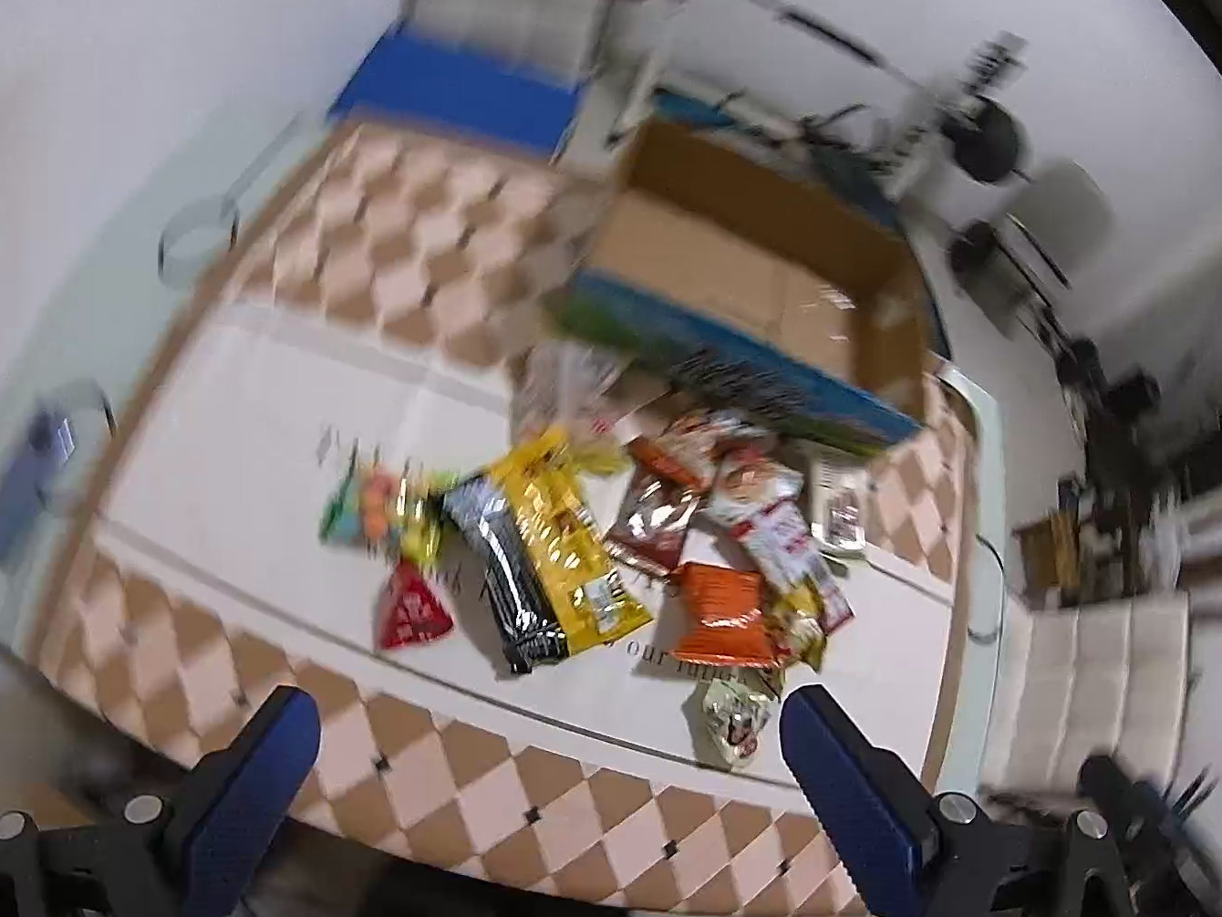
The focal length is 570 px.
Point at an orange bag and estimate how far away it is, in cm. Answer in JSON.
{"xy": [718, 617], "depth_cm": 43.2}
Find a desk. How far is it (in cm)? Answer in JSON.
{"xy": [453, 799], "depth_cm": 39.2}
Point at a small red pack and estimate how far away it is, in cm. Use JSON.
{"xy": [413, 613], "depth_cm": 41.4}
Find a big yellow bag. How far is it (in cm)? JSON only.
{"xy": [556, 545], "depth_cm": 42.2}
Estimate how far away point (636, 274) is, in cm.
53.1
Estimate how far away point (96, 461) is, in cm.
39.9
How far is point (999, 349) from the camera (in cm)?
168.4
